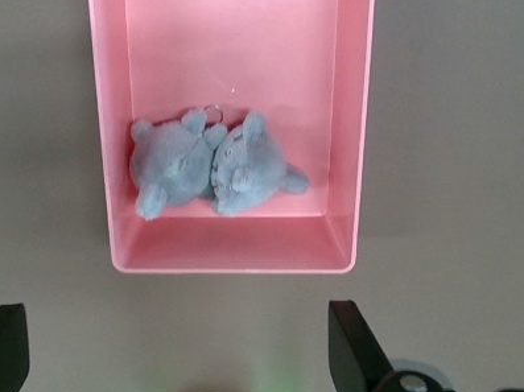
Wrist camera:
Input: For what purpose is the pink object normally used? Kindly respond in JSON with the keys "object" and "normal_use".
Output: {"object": "pink bin", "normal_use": "holding, storing or sorting small items"}
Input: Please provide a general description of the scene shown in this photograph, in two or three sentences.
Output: A pink rectangular bin rests on a plain grey surface, and two fuzzy blue-grey plush toys lie side by side within it, with a small metal ring visible near them. Dark parts of a gripper are visible along the lower edge of the photograph.
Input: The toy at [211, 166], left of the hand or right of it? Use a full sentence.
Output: For alignment with the toy at [211, 166], the direction of travel is right.
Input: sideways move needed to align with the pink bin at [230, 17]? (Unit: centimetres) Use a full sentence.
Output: The TCP must translate sideways to align with the pink bin at [230, 17], by 3.4 centimetres to the right.
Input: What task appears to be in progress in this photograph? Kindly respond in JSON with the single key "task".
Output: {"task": "using a gripper to pick up plush toys from a bin or to place them in it"}
